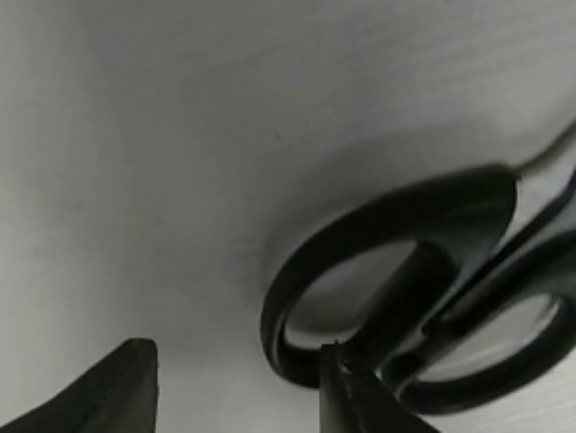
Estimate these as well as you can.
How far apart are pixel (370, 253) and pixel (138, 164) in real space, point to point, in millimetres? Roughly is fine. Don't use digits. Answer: forty-seven millimetres
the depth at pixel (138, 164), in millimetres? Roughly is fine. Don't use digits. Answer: one hundred thirty millimetres
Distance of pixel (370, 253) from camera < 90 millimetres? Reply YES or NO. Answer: NO
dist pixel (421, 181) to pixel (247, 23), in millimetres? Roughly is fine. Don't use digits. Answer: forty-three millimetres
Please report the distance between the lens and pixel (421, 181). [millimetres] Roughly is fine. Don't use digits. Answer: one hundred thirty-seven millimetres
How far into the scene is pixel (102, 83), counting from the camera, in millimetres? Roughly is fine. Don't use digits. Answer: one hundred eighteen millimetres
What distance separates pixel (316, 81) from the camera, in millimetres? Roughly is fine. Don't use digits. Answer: one hundred twenty-one millimetres
